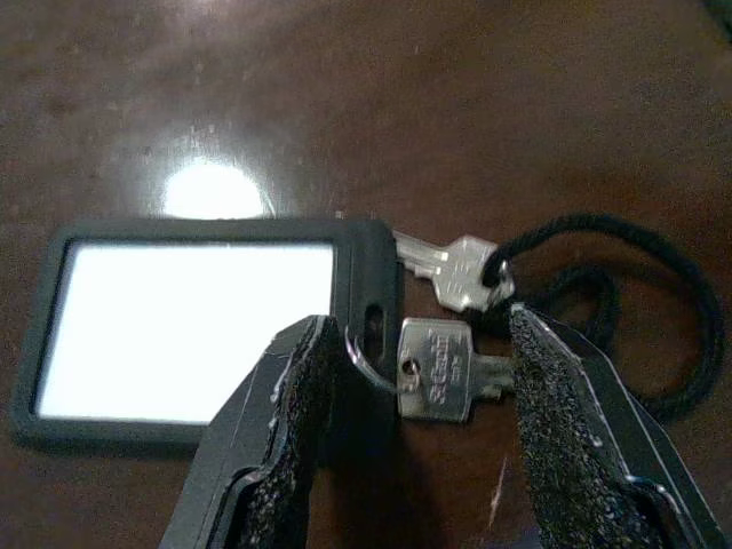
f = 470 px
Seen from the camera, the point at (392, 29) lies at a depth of 14.9 cm.
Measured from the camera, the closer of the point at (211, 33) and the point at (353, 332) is the point at (353, 332).
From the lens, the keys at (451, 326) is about 12.0 cm away.
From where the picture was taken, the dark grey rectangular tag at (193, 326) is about 12.3 cm away.
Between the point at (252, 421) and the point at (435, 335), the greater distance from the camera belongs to the point at (435, 335).
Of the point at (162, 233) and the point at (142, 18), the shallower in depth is the point at (162, 233).
